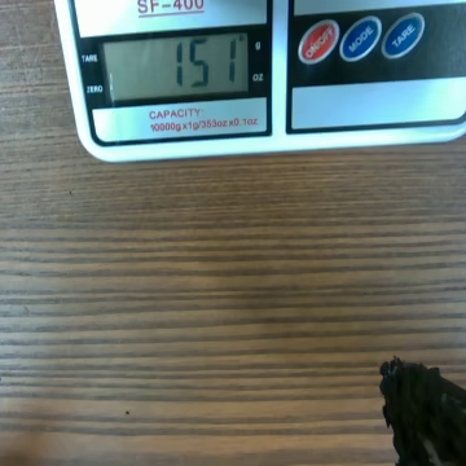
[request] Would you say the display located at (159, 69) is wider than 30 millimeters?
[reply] no
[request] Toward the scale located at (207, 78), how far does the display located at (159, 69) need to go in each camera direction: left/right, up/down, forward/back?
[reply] 17 millimeters right; 3 millimeters down; 1 millimeter forward
